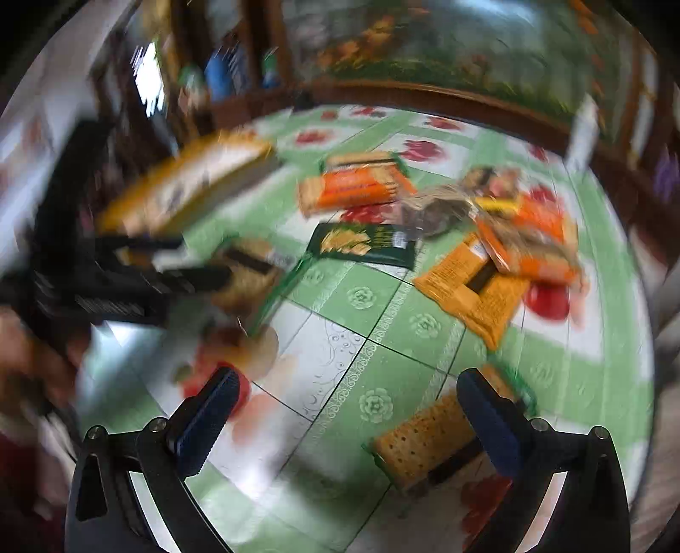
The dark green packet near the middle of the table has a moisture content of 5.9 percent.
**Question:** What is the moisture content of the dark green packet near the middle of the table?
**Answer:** 5.9 percent

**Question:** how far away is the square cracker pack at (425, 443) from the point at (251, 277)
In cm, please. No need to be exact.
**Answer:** 17 centimetres

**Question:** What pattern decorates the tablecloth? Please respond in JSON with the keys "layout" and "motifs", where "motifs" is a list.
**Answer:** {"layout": "checked squares", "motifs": ["fruit", "flowers"]}

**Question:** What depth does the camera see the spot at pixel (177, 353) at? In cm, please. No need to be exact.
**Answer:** 18 centimetres

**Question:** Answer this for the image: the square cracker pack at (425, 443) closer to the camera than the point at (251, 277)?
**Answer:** yes

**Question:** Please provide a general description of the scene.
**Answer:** Several packaged snacks are spread over a covered table, viewed from between the two dark fingers of a gripper. Another dark device intrudes from the left, and a wood-framed panel or window stands beyond the table. The edges of the view are blurred.

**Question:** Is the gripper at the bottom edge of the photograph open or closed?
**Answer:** The gripper is open, with its two fingers held apart.

